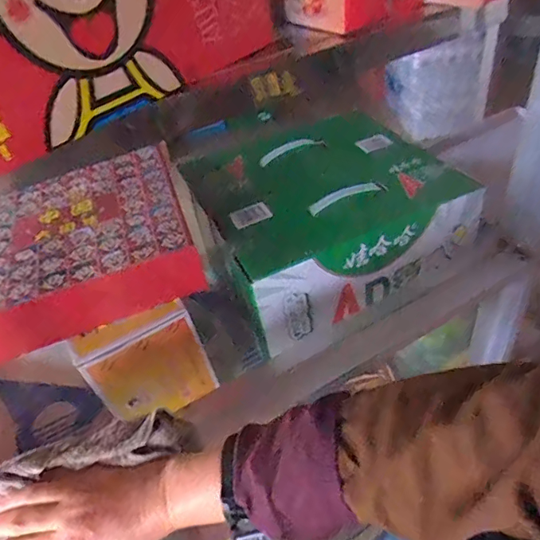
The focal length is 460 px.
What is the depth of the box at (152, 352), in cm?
57.4
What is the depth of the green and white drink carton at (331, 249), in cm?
66.8
